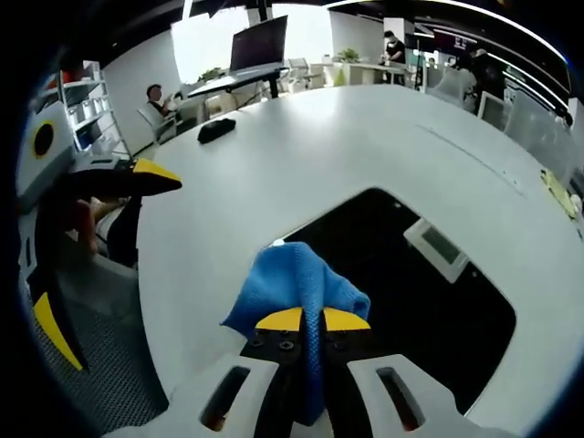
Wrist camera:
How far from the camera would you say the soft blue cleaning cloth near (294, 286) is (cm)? 12.0 centimetres
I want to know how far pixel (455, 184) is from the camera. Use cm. 21.1 centimetres
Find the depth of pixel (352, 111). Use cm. 40.7 centimetres
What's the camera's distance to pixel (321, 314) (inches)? 3.9 inches
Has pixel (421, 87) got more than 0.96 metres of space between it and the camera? Yep
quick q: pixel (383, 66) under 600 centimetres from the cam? Yep
